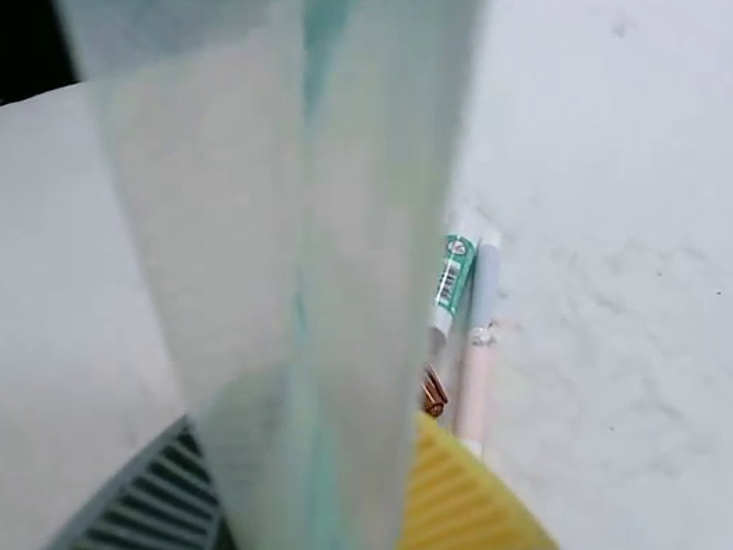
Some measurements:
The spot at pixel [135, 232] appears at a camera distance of 0.358 m.
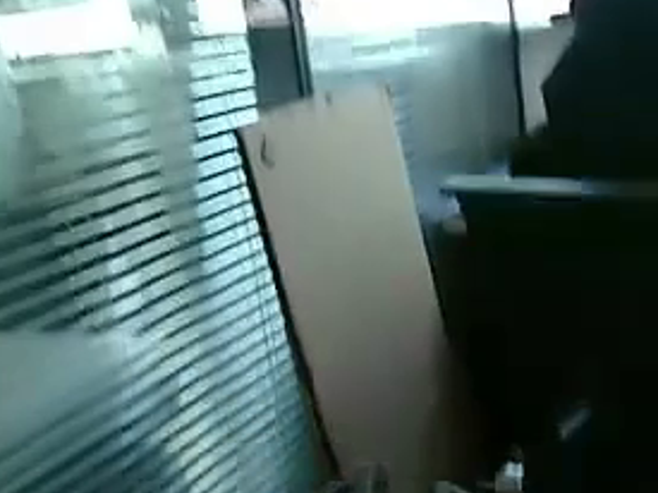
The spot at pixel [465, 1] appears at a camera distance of 1.995 m.
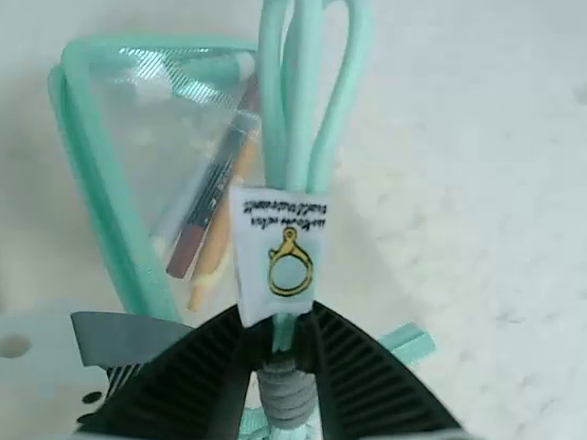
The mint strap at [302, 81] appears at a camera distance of 0.112 m.
